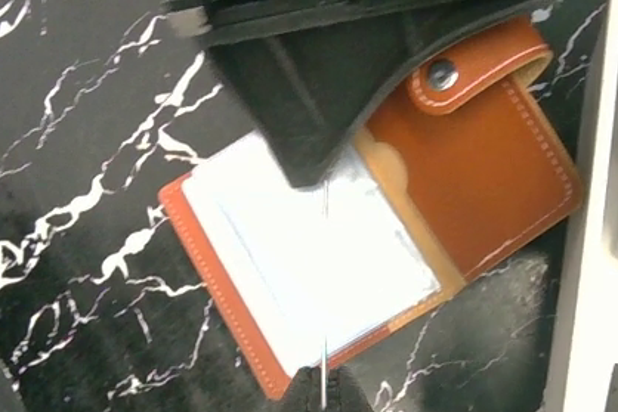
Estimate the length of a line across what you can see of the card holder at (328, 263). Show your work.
Real size: about 14.6 cm
Opposite edges: (211, 294), (541, 115)
Size in the image = sqrt((541 - 211)^2 + (294 - 115)^2) = 375 px
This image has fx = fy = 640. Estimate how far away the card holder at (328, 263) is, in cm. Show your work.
Depth = focal length * real size / size in the image = 640 * 14.6 / 375 = 24.9 cm
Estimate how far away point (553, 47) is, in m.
0.248
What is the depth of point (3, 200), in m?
0.309
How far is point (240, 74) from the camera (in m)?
0.195
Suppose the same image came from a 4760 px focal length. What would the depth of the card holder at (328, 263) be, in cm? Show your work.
Depth = focal length * real size / size in the image = 4760 * 14.6 / 375 = 185.3 cm
